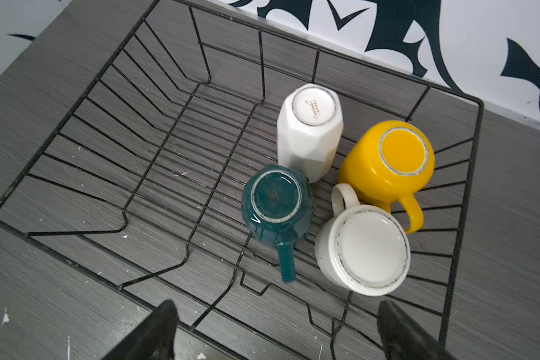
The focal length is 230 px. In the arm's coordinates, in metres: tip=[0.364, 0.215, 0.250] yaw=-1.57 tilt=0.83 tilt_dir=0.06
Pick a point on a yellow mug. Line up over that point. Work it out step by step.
Yellow mug: pixel (388, 165)
Where the gripper would land: (287, 283)
Offset right in the picture ≈ 0.107 m
Offset up in the picture ≈ 0.107 m
Picture right, in the arm's axes = (cos(yaw), sin(yaw)) = (cos(-1.57), sin(-1.57)) = (0.001, -1.000)
Picture up, in the arm's axes = (-sin(yaw), cos(yaw)) = (1.000, 0.001)
Move = offset right × picture right + offset up × picture up = 0.107 × (0.001, -1.000) + 0.107 × (1.000, 0.001) = (0.107, -0.107) m
Target = tip + move = (0.364, 0.215) + (0.107, -0.107) = (0.471, 0.108) m
Length of the move = √(0.107² + (-0.107)²) = 0.151 m
Lined up before the move (within 0.02 m)? 0.151 ≥ 0.02, so no
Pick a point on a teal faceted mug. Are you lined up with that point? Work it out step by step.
Teal faceted mug: pixel (276, 198)
Where the gripper would land: (287, 283)
Offset right in the picture ≈ -0.006 m
Offset up in the picture ≈ 0.074 m
Picture right, in the arm's axes = (cos(yaw), sin(yaw)) = (cos(-1.57), sin(-1.57)) = (0.001, -1.000)
Picture up, in the arm's axes = (-sin(yaw), cos(yaw)) = (1.000, 0.001)
Move = offset right × picture right + offset up × picture up = -0.006 × (0.001, -1.000) + 0.074 × (1.000, 0.001) = (0.074, 0.006) m
Target = tip + move = (0.364, 0.215) + (0.074, 0.006) = (0.438, 0.221) m
Length of the move = √(0.074² + 0.006²) = 0.074 m
Lined up (within 0.02 m)? 0.074 ≥ 0.02, so no
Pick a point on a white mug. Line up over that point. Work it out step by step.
White mug: pixel (361, 240)
Where the gripper would land: (287, 283)
Offset right in the picture ≈ 0.077 m
Offset up in the picture ≈ 0.041 m
Picture right, in the arm's axes = (cos(yaw), sin(yaw)) = (cos(-1.57), sin(-1.57)) = (0.001, -1.000)
Picture up, in the arm's axes = (-sin(yaw), cos(yaw)) = (1.000, 0.001)
Move = offset right × picture right + offset up × picture up = 0.077 × (0.001, -1.000) + 0.041 × (1.000, 0.001) = (0.041, -0.077) m
Target = tip + move = (0.364, 0.215) + (0.041, -0.077) = (0.405, 0.138) m
Length of the move = √(0.041² + (-0.077)²) = 0.087 m
Lined up before the move (within 0.02 m)? 0.087 ≥ 0.02, so no
